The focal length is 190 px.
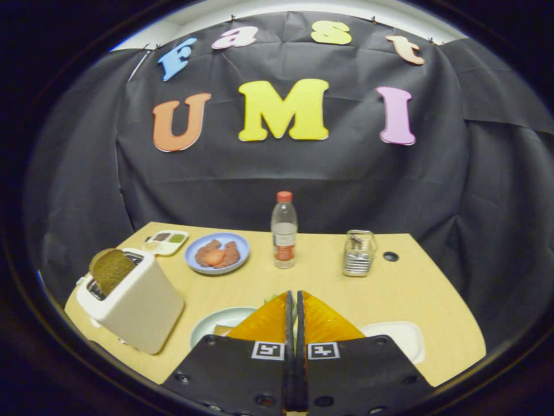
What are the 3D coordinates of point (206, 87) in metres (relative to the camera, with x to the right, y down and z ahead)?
(-0.349, -0.628, 0.625)

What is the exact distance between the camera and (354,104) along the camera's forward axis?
59.0 cm

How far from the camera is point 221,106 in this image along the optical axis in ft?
2.16

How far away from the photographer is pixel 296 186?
2.461 ft

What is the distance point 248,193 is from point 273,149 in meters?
0.23

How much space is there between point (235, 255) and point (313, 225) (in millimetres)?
398

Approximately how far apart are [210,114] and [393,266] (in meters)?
0.95

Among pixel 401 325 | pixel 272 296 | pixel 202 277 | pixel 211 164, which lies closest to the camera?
pixel 401 325

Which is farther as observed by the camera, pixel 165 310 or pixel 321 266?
pixel 321 266

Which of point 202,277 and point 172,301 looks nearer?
point 172,301

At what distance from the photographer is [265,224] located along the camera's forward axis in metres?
0.82

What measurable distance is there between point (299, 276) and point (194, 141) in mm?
740

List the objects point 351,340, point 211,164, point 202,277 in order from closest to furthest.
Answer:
point 351,340 → point 202,277 → point 211,164

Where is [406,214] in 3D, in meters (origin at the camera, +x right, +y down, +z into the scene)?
(0.602, 0.034, 0.717)

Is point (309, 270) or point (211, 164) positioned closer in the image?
point (309, 270)

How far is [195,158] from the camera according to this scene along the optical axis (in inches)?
29.39

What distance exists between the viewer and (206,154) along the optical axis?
29.17 inches

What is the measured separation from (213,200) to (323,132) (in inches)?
22.74

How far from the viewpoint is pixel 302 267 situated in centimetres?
49.9

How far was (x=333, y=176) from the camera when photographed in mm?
715

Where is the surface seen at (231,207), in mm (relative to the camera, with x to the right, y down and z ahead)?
(-205, -5, 813)

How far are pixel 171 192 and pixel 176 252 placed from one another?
382mm

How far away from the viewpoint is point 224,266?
0.49 m
